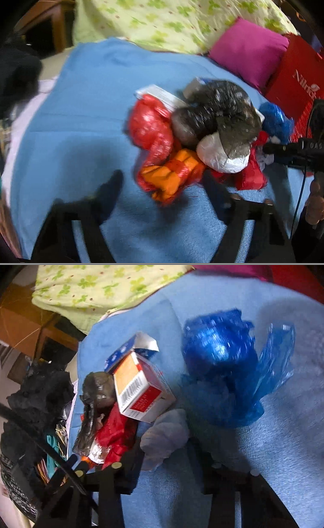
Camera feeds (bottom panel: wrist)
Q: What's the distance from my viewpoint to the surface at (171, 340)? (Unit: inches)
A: approx. 7.6 inches
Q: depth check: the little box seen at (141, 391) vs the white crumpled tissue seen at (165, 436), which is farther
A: the little box
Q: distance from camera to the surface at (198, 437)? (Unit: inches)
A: approx. 4.5 inches
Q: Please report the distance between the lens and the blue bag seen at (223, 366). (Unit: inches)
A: approx. 2.9 inches
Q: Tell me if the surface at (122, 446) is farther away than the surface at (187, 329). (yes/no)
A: yes
